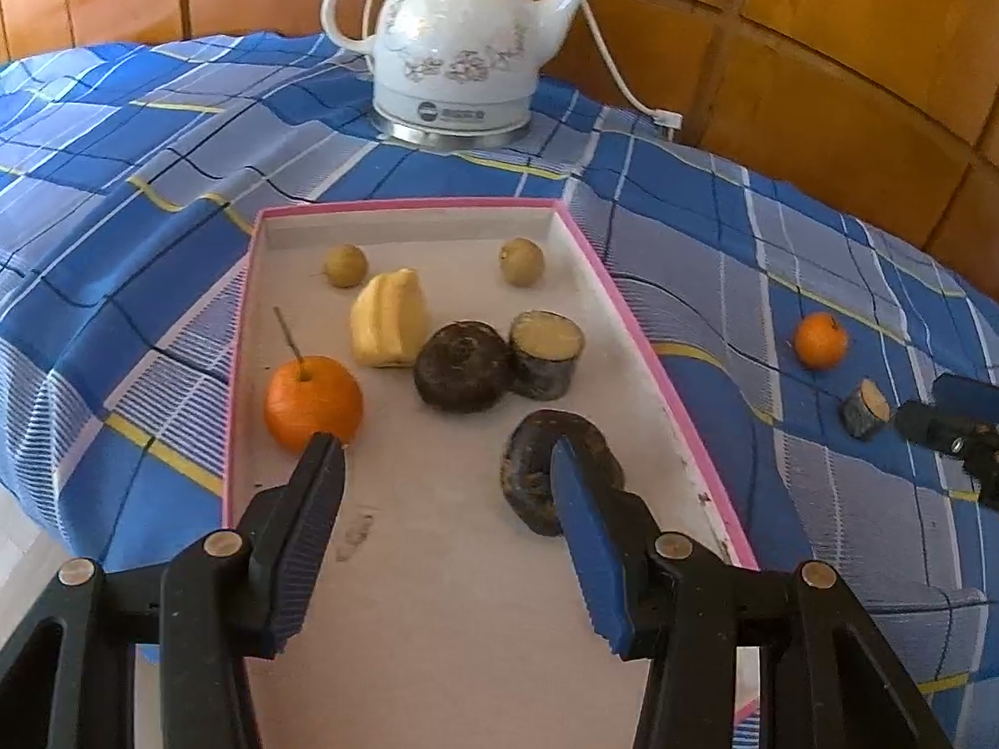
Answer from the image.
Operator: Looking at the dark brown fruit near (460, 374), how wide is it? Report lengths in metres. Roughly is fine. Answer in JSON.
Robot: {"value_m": 0.04}
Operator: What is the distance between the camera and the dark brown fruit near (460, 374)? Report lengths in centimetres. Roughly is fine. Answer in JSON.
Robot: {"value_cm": 22}
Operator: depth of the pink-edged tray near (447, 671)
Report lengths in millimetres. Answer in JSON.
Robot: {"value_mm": 148}
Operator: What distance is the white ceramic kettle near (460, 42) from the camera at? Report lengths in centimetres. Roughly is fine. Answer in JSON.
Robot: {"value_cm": 36}
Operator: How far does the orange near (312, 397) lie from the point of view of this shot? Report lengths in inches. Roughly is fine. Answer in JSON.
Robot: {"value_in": 7}
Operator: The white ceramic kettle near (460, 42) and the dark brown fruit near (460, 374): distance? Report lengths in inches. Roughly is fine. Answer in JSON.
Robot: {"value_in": 11}
